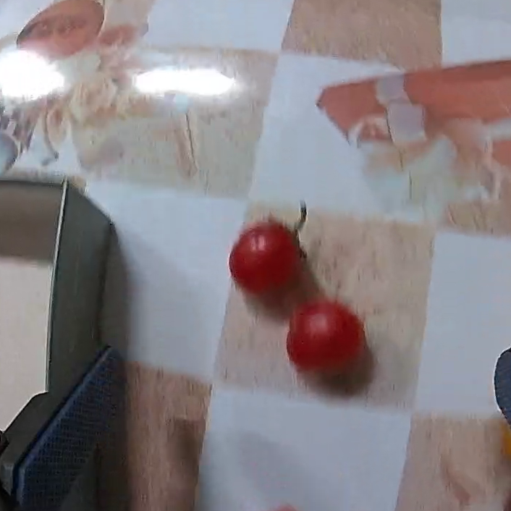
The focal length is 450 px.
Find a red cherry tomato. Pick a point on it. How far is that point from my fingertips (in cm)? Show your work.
Where the fingertips would meet: at (306, 335), depth ≈ 13.1 cm
Red cherry tomato: at (325, 333), depth ≈ 12.6 cm
Ahead = object depth - fingertip depth = 12.6 - 13.1 = -0.5 cm
Right of the fingertips ≈ 0.5 cm
Down from the fingertips ≈ -0.2 cm
Straight-line distance = √(ahead² + right² + down²) = √((-0.5)² + 0.5² + (-0.2)²) = 0.7 cm
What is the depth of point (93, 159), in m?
0.16
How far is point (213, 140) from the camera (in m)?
0.16
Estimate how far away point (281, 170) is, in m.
0.16
